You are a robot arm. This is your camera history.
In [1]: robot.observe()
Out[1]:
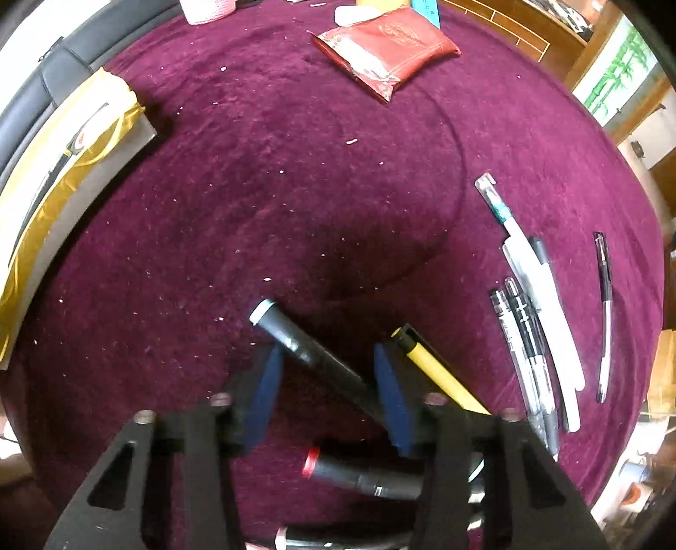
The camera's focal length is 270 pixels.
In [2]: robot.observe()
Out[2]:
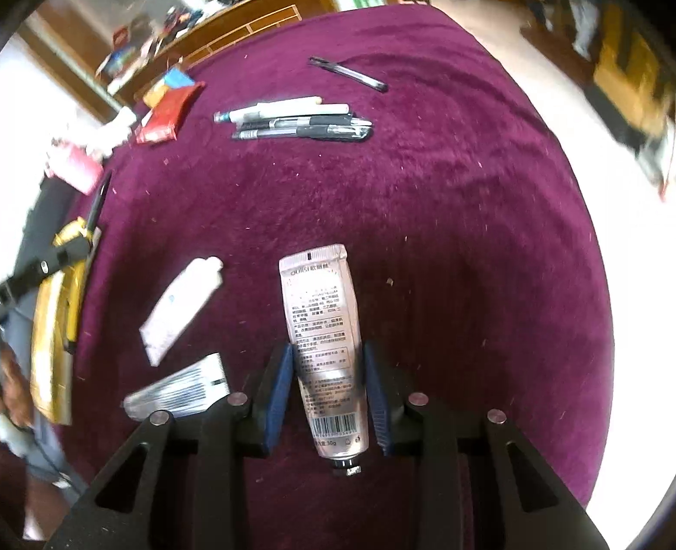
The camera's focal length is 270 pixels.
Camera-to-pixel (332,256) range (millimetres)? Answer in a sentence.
The depth of pixel (332,256) is 132 millimetres.
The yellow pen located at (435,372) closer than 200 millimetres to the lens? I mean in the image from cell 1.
Yes.
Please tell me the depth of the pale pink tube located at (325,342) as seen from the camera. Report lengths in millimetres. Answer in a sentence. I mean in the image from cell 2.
The range from the camera to the pale pink tube located at (325,342) is 118 millimetres.
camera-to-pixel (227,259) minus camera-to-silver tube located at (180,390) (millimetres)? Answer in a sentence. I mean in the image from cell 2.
The distance from the camera to pixel (227,259) exceeds that to the silver tube located at (180,390) by 37 millimetres.
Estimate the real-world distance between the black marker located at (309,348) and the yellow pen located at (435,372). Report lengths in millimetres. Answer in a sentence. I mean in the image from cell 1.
Measured point to point, the black marker located at (309,348) and the yellow pen located at (435,372) are 62 millimetres apart.
